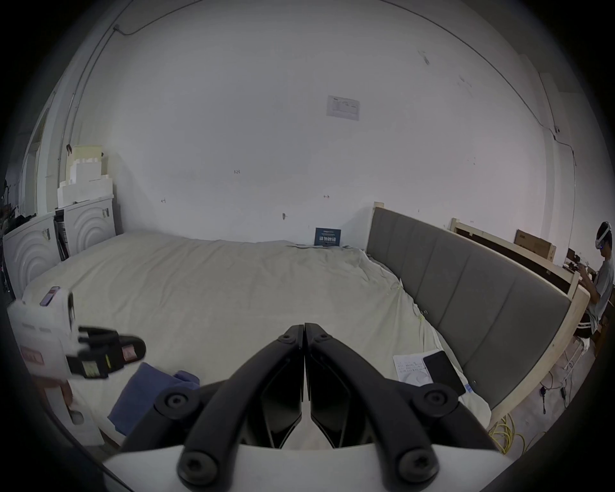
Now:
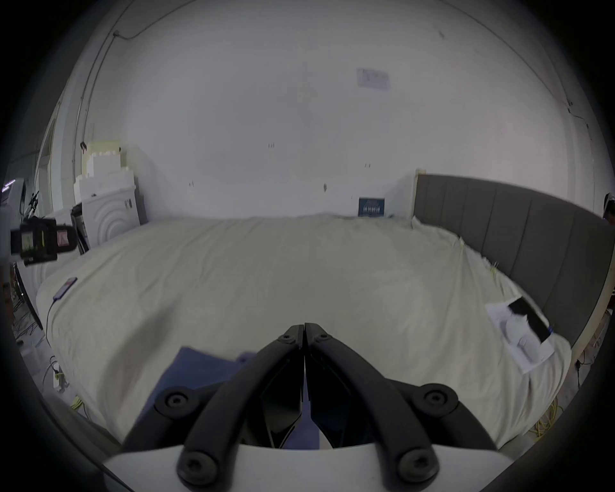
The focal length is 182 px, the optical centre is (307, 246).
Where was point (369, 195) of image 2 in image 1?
[326, 226]
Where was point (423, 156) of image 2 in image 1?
[384, 189]
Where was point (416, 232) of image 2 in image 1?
[358, 270]
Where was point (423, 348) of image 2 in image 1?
hidden
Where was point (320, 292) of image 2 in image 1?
[246, 328]
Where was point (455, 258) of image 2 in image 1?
[385, 301]
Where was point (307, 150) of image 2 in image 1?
[270, 179]
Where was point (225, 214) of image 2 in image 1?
[192, 233]
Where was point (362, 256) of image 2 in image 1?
[293, 296]
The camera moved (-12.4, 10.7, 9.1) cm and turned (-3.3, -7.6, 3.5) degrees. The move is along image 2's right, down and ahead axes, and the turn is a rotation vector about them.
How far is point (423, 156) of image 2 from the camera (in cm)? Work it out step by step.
Same point in image 1: (384, 189)
Lens distortion: too large to triangulate
Depth ≈ 98.4 cm
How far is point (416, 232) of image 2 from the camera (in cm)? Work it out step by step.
Same point in image 1: (358, 270)
Lens distortion: too large to triangulate
Depth ≈ 71.7 cm
